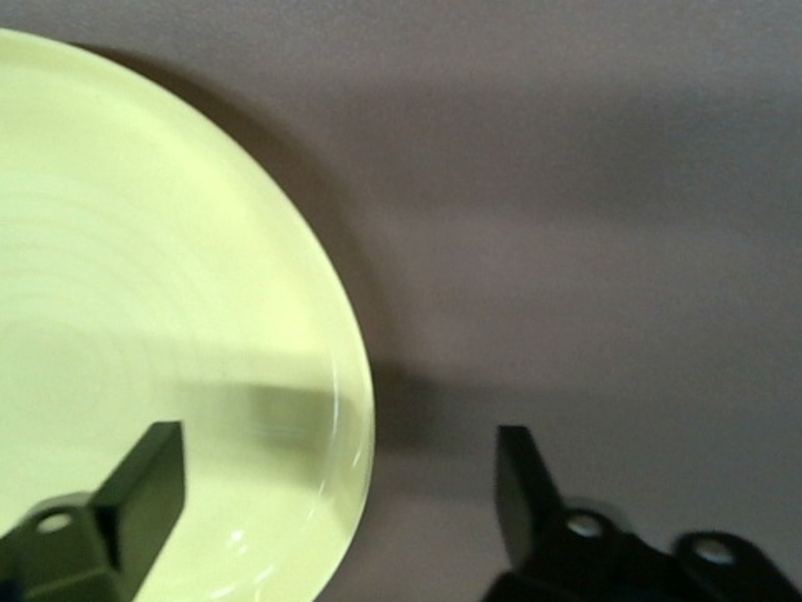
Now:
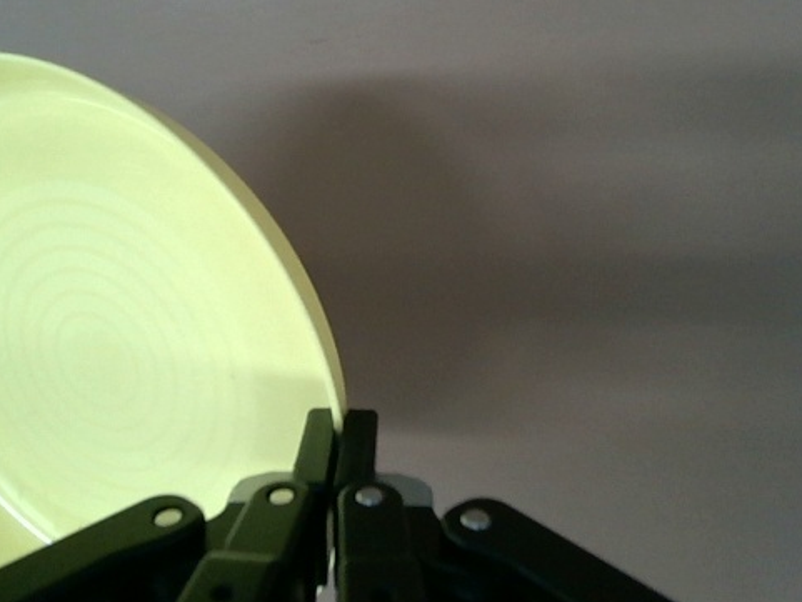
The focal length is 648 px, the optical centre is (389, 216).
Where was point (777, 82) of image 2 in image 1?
[389, 223]
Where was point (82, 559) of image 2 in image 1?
on the gripper
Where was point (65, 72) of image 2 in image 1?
moved
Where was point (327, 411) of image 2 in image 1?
on the gripper
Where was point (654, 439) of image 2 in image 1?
out of view
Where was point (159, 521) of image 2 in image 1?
on the gripper
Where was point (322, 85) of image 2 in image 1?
out of view
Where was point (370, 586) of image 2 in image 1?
on the gripper
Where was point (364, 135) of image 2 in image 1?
out of view
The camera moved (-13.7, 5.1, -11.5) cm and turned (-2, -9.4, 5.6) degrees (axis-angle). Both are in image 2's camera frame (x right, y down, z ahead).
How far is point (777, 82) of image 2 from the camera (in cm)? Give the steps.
Same point in image 1: (389, 223)
Lens distortion: small
With the camera's turn undone = (389, 223) rotated by (2, 9.4, -5.6) degrees = (496, 195)
Shift in x = 496 - 777 = -281 px
Pixels from centre = 496 - 389 = 107 px
Depth = (focal length * move right - pixels from centre * move ahead) / shift = (648 * (-13.7) - 107 * (-11.5)) / (-281) = (-8877.6 - (-1230.5)) / (-281) = -7647.1 / (-281) = 27.2 cm
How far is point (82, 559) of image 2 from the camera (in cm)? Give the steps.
Same point in image 1: it moves with the camera, so can't triangulate
Estimated depth: about 9.9 cm
